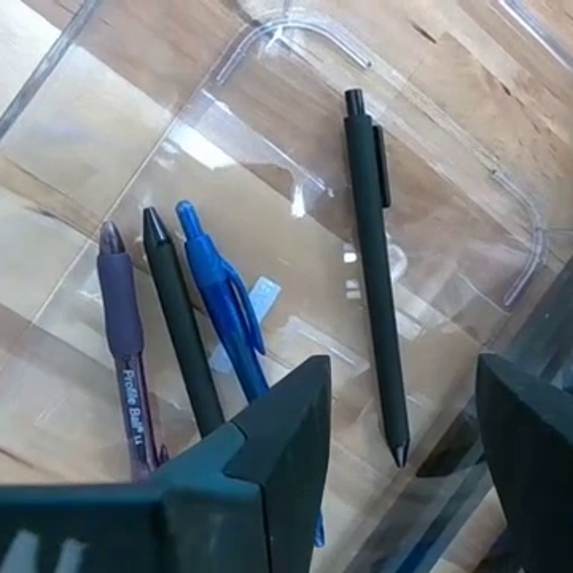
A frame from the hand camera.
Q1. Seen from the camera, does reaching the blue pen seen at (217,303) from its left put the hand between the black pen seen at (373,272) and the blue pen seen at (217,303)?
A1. no

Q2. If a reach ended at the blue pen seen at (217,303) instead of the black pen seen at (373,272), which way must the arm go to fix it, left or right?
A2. right

